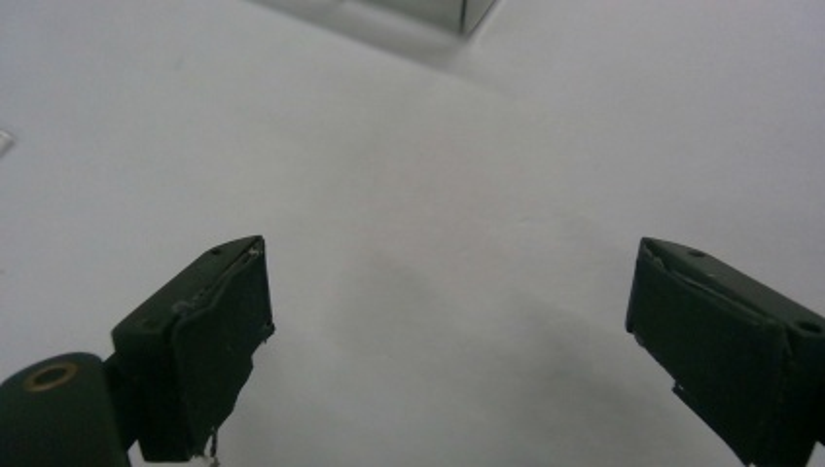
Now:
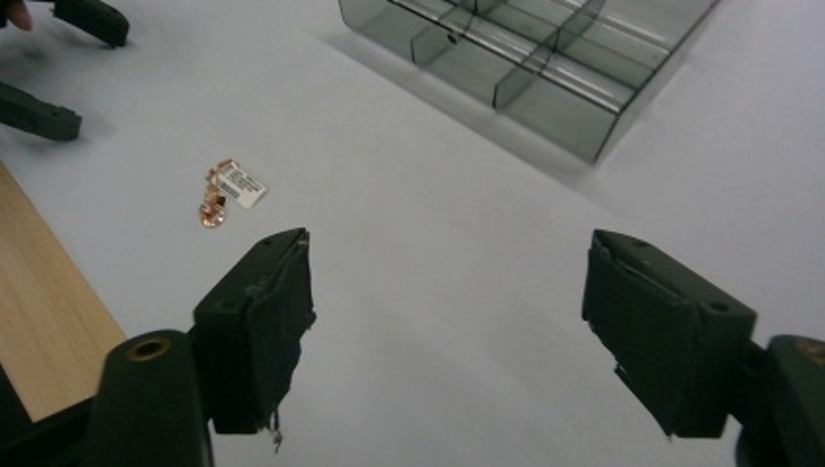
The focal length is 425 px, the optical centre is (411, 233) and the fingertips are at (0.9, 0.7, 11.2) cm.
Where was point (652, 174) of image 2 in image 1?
[538, 39]
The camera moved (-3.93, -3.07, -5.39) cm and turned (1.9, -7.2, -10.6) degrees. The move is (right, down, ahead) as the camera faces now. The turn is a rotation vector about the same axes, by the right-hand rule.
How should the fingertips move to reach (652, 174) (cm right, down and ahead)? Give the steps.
Match in image 1: (538, 39)
Lens distortion: small
Corrected for the turn = (538, 39) rotated by (-1.9, 7.2, 10.6) degrees = (631, 79)
Parallax in y = 79 - 174 = -95 px
Pixels from centre = 79 - 233 = -154 px
Depth = (focal length * move down - pixels from centre * move ahead) / parallax = (425 * (-3.07) - (-154) * (-5.39)) / (-95) = (-1304.75 - 830.06) / (-95) = -2134.81 / (-95) = 22.5 cm
Right of the camera = (x - centre x) * depth / focal length = (652 - 411) * 22.5 / 425 = 12.8 cm
Down from the camera = (y - centre y) * depth / focal length = (174 - 233) * 22.5 / 425 = -3.1 cm
Offset = (right, down, depth) - fingertips = (12.8, -3.1, 22.5) - (0.9, 0.7, 11.2) = (11.9, -3.8, 11.3) cm
Is that point where the fingertips would close? no
